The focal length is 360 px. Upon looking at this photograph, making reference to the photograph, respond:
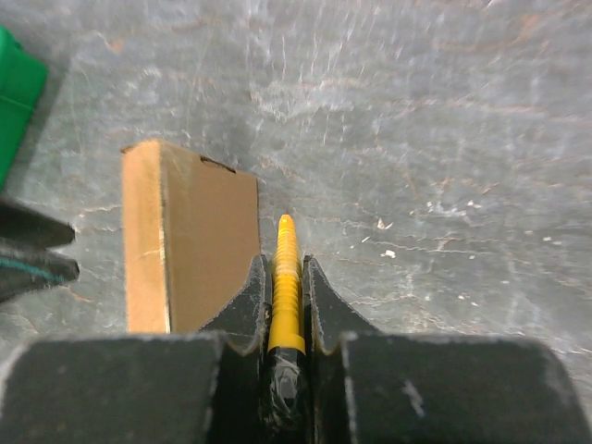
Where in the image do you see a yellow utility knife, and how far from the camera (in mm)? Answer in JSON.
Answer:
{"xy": [285, 277], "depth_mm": 121}

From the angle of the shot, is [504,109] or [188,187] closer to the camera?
[188,187]

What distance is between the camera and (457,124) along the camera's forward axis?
29.4 cm

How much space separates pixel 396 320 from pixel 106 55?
15.44 inches

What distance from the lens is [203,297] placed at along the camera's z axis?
22.0 centimetres

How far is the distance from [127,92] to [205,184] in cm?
20.7

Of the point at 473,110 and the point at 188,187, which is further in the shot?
the point at 473,110

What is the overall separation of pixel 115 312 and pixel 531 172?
1.290 ft

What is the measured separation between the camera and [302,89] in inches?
12.86

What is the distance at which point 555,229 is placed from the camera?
272mm

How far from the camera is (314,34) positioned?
32.7 cm

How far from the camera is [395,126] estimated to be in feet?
1.00

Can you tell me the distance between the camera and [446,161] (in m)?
0.29

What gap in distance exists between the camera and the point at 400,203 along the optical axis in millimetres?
300

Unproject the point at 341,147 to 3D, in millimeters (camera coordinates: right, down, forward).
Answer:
(41, -65, 315)

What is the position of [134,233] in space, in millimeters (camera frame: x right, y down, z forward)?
(-92, 6, 207)

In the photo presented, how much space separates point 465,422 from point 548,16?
1.188 feet
